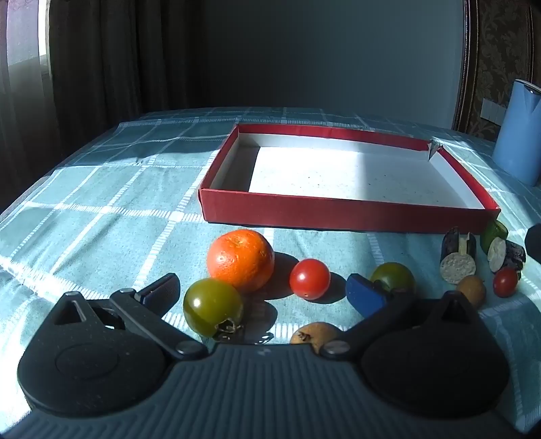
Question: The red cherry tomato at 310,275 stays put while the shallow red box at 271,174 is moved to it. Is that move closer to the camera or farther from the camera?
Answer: closer

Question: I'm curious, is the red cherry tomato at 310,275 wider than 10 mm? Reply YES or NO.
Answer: YES

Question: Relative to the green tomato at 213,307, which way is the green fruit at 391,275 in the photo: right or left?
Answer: right

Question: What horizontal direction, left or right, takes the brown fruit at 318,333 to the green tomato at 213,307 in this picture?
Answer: left

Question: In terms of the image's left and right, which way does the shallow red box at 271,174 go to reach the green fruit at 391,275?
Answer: right

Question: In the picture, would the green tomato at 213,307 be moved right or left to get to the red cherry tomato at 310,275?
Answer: right

